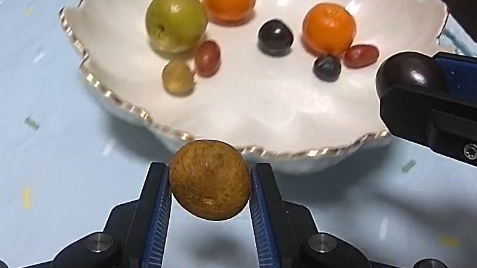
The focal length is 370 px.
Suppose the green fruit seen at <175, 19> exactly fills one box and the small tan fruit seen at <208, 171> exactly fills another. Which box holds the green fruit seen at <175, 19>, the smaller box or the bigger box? the bigger box
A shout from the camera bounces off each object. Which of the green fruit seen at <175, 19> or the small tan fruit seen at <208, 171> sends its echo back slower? the green fruit
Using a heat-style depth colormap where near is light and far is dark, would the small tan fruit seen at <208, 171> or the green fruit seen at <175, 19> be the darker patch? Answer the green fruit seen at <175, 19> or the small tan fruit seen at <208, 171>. the green fruit
